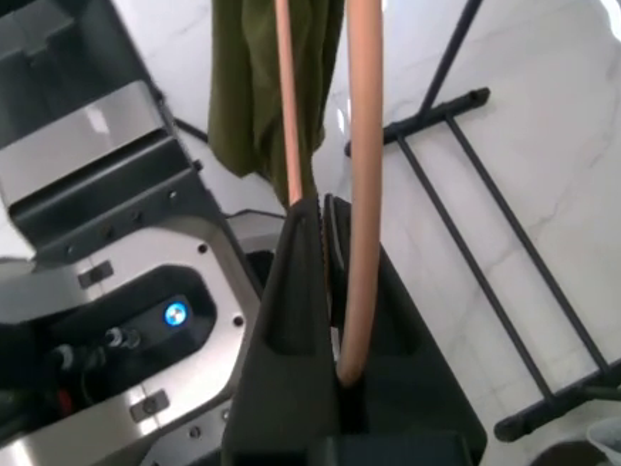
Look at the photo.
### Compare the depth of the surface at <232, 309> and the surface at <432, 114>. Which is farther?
The surface at <432, 114>

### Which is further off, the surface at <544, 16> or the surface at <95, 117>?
The surface at <544, 16>

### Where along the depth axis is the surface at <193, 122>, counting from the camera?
116.8 centimetres

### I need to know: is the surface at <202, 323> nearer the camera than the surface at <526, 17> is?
Yep

